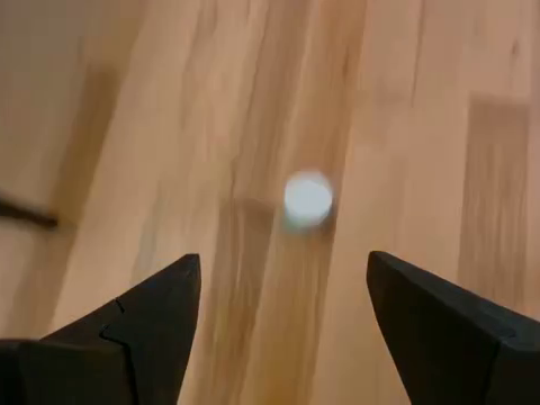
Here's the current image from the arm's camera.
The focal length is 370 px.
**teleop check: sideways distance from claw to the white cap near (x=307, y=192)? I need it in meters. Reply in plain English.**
Centering the tool tip on the white cap near (x=307, y=192) calls for a sideways translation of 0.021m to the right.

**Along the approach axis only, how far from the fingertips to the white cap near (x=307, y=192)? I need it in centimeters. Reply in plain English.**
In the gripper's forward direction, the gap from the tips to the white cap near (x=307, y=192) measures 9.2cm.

